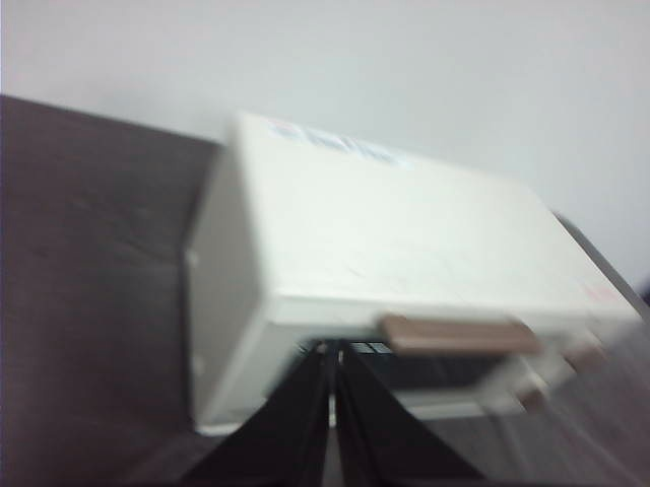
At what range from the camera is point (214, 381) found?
0.33 metres

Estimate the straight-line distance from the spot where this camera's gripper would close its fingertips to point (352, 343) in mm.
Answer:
203

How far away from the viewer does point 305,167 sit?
1.199ft

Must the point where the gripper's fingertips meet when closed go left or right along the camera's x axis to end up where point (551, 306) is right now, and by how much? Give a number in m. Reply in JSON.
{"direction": "right", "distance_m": 0.172}

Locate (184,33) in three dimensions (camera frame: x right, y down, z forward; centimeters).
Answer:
(-19.6, -27.7, 61.1)

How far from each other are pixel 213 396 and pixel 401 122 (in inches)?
23.75

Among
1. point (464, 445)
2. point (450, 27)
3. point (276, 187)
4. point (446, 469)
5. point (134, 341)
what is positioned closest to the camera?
point (446, 469)

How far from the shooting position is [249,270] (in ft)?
0.96

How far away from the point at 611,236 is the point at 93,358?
1.28 m

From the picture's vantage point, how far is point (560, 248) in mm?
454

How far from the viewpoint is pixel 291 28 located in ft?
2.10

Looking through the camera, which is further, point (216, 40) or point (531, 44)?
point (531, 44)

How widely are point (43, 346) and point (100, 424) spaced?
0.09 meters

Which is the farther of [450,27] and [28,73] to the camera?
[450,27]

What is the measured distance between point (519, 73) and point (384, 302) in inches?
26.10

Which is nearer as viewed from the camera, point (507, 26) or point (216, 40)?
point (216, 40)

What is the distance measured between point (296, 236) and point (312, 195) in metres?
0.05

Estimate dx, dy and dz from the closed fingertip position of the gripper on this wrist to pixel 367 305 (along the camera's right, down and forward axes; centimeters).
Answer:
(2.1, 0.9, 16.6)

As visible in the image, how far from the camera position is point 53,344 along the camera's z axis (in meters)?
0.40

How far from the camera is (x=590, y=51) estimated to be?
2.611 feet

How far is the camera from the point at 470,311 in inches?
12.81

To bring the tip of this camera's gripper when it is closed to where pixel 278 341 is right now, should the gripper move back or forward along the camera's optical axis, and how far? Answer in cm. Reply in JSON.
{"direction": "forward", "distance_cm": 17.1}

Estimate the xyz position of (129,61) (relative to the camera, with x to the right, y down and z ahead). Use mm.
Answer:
(-272, -245, 620)

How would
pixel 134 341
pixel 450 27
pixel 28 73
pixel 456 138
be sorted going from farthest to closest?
pixel 456 138
pixel 450 27
pixel 28 73
pixel 134 341

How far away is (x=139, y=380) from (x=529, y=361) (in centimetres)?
35.5

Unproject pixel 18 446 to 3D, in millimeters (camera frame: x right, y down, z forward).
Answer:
(-226, 147, 332)

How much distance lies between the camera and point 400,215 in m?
0.37
